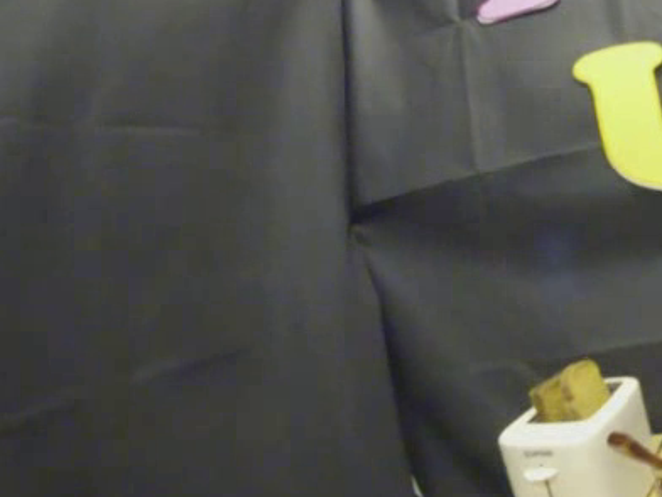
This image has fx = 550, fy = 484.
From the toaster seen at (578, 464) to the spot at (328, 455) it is 51.6 centimeters.
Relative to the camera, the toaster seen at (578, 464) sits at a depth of 49.6 centimeters.
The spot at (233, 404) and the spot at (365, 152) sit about 61.8 centimeters from each other.
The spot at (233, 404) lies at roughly 85.6 centimeters from the camera.
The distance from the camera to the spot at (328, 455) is 90.8 centimeters.
